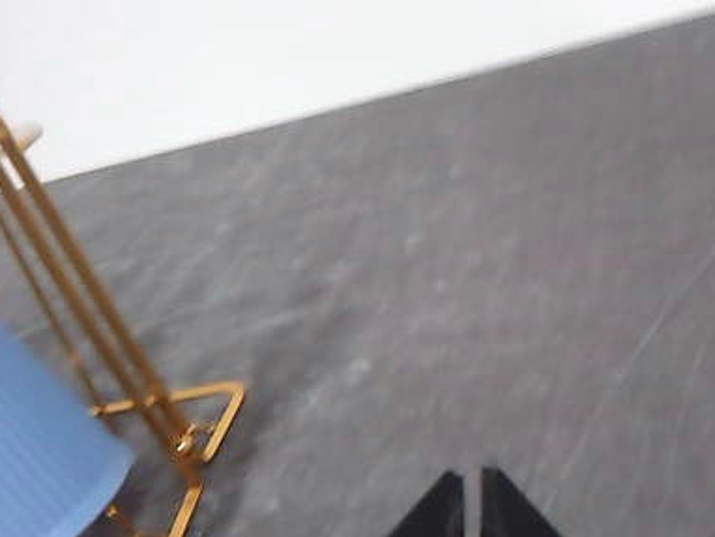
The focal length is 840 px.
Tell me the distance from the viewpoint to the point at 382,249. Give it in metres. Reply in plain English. It's 0.481 meters away.
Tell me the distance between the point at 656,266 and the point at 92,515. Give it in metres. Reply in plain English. Straight line: 0.248 meters.
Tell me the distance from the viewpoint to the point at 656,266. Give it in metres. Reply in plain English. The camera is 0.369 meters from the point at 656,266.
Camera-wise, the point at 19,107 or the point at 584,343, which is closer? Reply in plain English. Going with the point at 584,343.
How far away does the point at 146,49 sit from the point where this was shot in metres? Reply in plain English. That's 0.757 meters.
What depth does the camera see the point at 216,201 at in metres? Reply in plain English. Looks like 0.645 meters.
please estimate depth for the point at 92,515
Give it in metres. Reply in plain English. The camera is 0.286 meters from the point at 92,515.
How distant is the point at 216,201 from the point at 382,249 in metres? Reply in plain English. Close to 0.205 meters.
